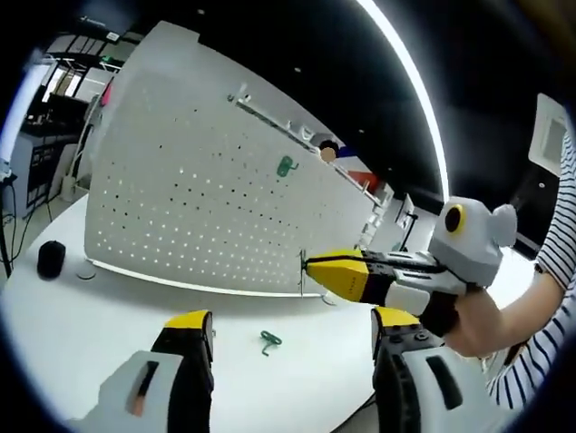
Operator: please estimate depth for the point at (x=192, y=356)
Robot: Maybe 2.3 in.
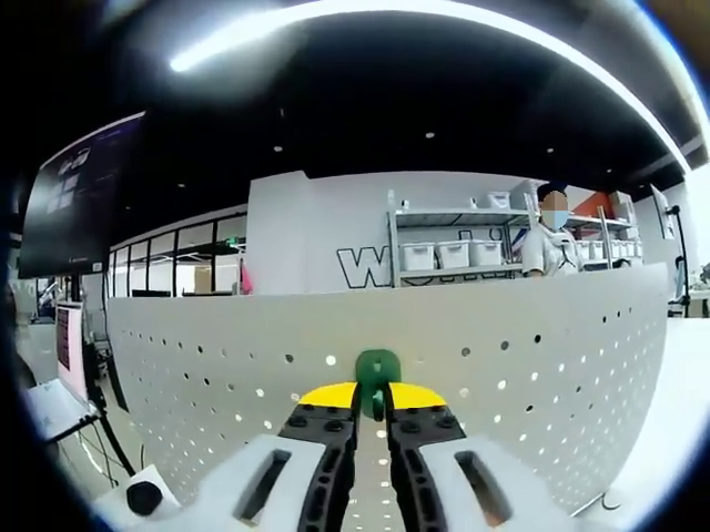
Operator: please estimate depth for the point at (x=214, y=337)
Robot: Maybe 5.2 in.
